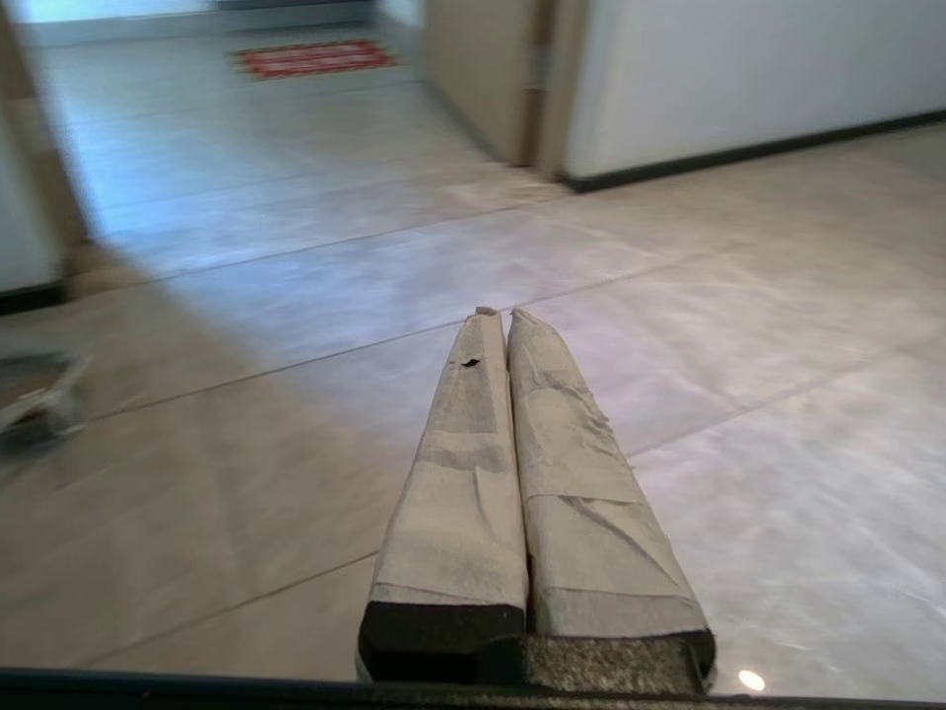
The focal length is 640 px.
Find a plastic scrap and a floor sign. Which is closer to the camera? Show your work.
Plastic scrap: pixel (8, 400), depth ≈ 92.9 cm
Floor sign: pixel (315, 56), depth ≈ 257.9 cm
Depths: 92.9 < 257.9
Closer: plastic scrap
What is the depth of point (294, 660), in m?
0.75
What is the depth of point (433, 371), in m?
1.13
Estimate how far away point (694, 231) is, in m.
1.55
